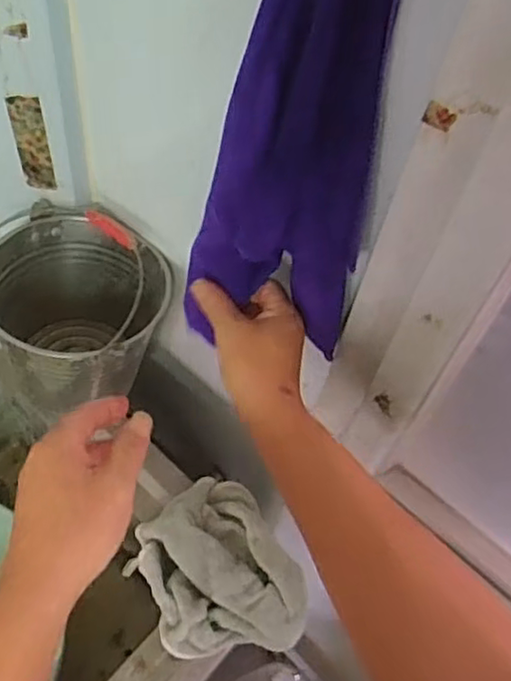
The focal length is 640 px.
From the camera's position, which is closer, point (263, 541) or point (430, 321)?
point (430, 321)

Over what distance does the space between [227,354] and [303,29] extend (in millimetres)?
253

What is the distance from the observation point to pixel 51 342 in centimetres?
87.7

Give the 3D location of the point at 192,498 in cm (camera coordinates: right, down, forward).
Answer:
(-7.5, 18.1, 75.9)

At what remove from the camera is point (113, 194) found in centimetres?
78.2

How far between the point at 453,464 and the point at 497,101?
0.508 meters

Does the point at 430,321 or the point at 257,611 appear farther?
the point at 257,611

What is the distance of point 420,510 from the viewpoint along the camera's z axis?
0.718 m

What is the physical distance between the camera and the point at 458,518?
709 mm

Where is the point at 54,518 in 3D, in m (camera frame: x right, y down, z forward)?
(-0.117, 0.102, 0.372)

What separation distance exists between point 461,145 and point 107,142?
0.478 meters

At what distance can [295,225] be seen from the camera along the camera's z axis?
1.623ft

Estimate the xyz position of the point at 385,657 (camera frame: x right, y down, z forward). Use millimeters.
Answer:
(77, 191, 420)

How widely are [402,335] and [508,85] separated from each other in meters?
0.221

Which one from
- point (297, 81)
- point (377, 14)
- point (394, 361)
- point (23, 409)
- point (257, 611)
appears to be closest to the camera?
point (377, 14)

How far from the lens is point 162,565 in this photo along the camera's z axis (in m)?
0.726

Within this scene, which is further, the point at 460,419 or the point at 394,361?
the point at 460,419

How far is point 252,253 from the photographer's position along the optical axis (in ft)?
1.662

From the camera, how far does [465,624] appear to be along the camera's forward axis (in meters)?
0.404

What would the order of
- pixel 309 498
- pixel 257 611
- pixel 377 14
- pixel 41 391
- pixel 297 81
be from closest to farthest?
1. pixel 377 14
2. pixel 297 81
3. pixel 309 498
4. pixel 257 611
5. pixel 41 391

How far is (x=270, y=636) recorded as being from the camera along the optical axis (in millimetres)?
687

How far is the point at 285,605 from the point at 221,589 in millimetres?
68

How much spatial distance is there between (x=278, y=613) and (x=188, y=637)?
97 millimetres
